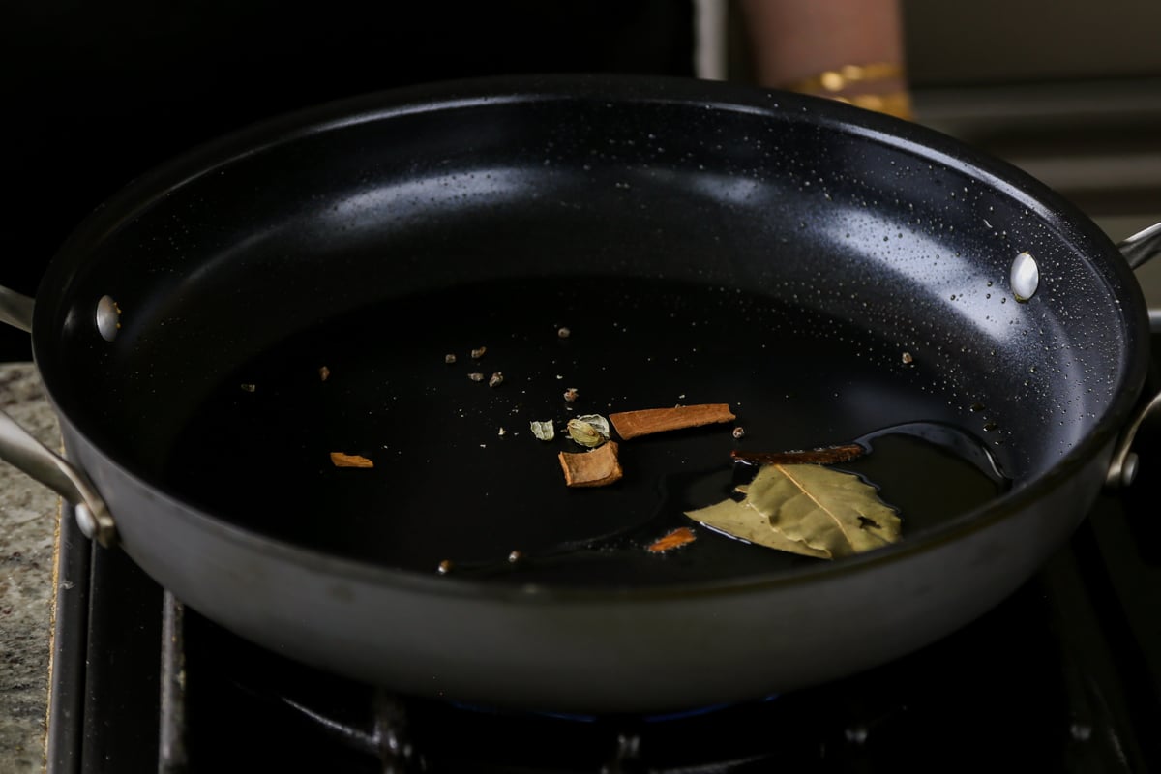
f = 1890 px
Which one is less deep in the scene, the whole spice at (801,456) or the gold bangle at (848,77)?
The whole spice
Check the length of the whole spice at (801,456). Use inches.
1.5 inches
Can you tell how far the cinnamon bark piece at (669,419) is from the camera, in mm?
535 millimeters
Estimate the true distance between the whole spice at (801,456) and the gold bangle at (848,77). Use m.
0.308 meters
